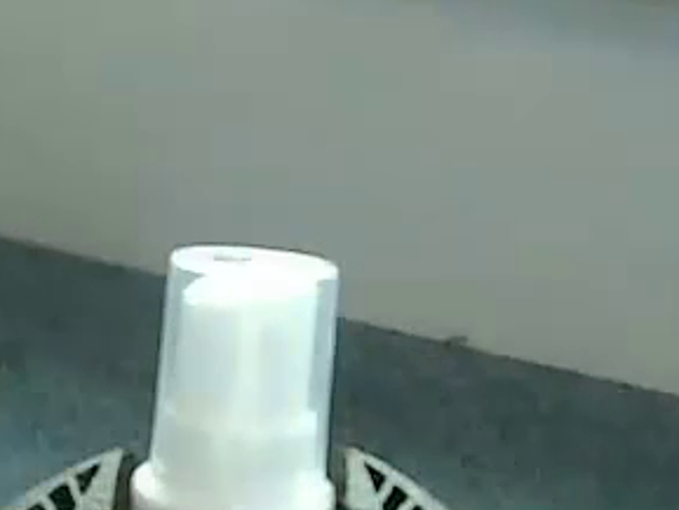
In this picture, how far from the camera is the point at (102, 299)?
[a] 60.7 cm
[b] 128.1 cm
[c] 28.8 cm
[a] 60.7 cm
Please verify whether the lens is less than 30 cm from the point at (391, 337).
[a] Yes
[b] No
[b] No
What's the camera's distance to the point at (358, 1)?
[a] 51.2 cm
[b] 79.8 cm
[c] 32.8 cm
[a] 51.2 cm
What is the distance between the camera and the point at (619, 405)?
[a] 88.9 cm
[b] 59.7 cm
[b] 59.7 cm
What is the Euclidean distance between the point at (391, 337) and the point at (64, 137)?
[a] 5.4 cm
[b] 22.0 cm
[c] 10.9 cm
[b] 22.0 cm
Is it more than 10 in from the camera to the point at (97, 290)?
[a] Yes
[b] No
[a] Yes
